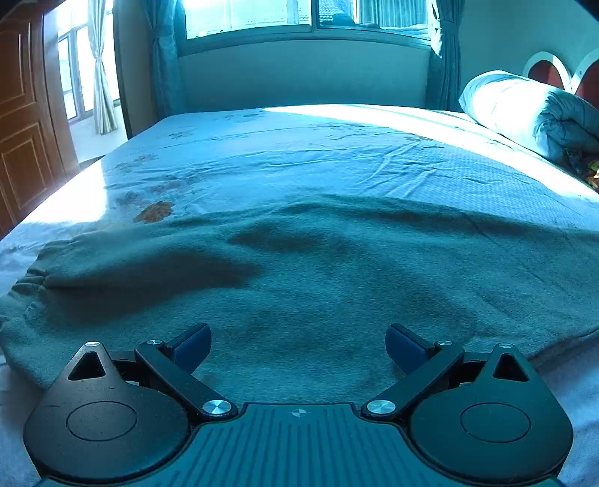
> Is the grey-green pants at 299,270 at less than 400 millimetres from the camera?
Yes.
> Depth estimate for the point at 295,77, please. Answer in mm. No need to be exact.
Roughly 1355 millimetres.
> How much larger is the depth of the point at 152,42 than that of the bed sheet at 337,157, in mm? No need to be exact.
Just about 587 millimetres.
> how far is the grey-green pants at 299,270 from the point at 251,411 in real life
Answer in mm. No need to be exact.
My estimate is 152 millimetres.
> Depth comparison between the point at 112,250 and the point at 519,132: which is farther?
The point at 519,132, it's more distant.
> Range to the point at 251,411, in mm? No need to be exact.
The camera is 60 millimetres from the point at 251,411.
